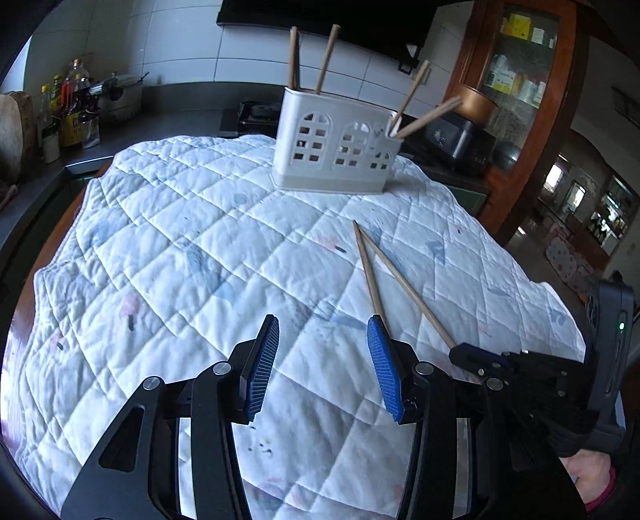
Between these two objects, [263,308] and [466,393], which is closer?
[466,393]

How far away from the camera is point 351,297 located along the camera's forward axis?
0.225 metres

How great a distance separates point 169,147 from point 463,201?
3.409ft

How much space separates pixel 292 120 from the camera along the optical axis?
0.280 m

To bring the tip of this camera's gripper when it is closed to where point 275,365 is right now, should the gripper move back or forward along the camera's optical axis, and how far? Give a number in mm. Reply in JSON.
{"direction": "forward", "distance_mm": 31}

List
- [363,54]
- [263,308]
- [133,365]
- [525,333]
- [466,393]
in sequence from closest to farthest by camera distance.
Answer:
[466,393]
[133,365]
[263,308]
[525,333]
[363,54]

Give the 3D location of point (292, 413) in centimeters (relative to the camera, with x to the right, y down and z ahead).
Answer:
(-2.0, 10.0, 13.6)

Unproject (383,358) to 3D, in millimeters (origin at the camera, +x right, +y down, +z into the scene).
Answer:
(24, 40, 92)

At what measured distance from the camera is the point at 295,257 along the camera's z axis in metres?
0.247

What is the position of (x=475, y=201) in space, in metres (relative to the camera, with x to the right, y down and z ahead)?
(0.682, -0.256, 0.935)

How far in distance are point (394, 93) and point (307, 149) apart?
1.046 metres

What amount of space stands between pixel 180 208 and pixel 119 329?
171mm

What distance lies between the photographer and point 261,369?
0.276ft

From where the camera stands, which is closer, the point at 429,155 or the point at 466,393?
the point at 466,393

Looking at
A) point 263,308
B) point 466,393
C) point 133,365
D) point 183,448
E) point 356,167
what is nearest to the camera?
point 466,393

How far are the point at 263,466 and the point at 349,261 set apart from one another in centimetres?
21.0

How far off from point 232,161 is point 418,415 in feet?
1.406

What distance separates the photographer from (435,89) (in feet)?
3.349

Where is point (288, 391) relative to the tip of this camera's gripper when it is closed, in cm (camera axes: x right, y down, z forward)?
(-2.3, 5.4, 1.8)

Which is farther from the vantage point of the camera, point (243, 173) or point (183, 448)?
point (243, 173)

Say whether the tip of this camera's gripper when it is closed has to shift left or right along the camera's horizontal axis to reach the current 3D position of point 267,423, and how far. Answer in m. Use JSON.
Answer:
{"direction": "left", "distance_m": 0.035}

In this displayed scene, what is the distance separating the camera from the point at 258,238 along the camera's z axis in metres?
0.254

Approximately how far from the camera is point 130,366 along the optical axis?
12.3 centimetres

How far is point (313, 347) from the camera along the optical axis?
0.178 m

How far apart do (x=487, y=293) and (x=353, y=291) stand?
0.674 feet

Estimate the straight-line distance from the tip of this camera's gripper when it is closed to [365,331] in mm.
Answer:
81

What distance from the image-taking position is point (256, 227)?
0.872 feet
